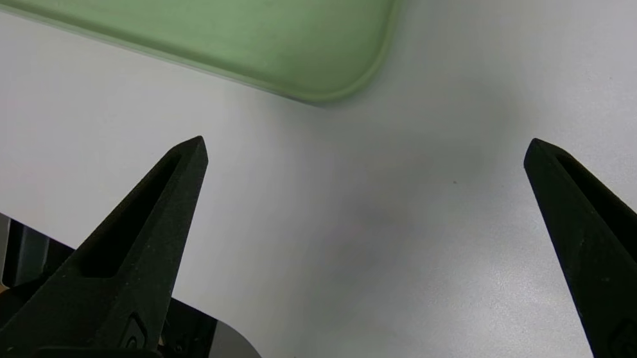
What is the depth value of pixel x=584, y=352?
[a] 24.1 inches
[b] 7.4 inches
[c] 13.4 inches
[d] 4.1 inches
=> b
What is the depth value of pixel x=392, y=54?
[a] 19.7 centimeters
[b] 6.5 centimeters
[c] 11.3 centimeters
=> a
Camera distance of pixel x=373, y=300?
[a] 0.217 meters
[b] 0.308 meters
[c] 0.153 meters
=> a
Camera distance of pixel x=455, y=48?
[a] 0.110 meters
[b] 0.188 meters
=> b
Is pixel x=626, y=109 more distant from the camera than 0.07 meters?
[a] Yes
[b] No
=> a
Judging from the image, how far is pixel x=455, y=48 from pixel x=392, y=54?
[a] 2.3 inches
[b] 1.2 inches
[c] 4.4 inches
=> b
